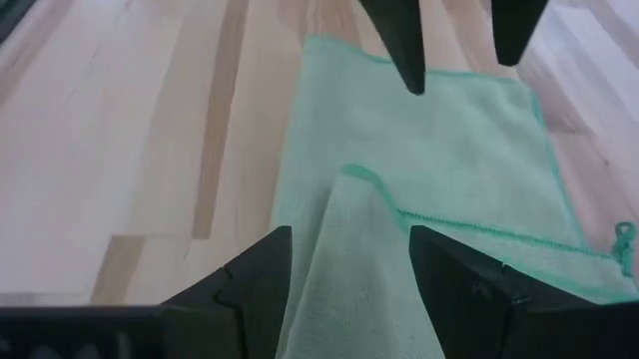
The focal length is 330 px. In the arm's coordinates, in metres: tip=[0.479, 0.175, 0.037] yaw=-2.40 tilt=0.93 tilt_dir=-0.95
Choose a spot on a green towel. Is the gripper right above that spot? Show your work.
Green towel: at (402, 160)
Where the gripper would land: (327, 276)
Error right in the image ≈ 0.047 m
Error up in the image ≈ 0.074 m
Image right, in the arm's axes = (cos(yaw), sin(yaw)) = (cos(-2.40), sin(-2.40)) = (-0.737, -0.675)
Image up, in the arm's axes = (-sin(yaw), cos(yaw)) = (0.675, -0.737)
Move = error right × image right + error up × image up = 0.047 × (-0.737, -0.675) + 0.074 × (0.675, -0.737) = (0.015, -0.086) m
Target = tip + move = (0.479, 0.175) + (0.015, -0.086) = (0.494, 0.089) m
Length of the move = √(0.015² + (-0.086)²) = 0.087 m
Lined up (within 0.02 m)? 0.087 ≥ 0.02, so no
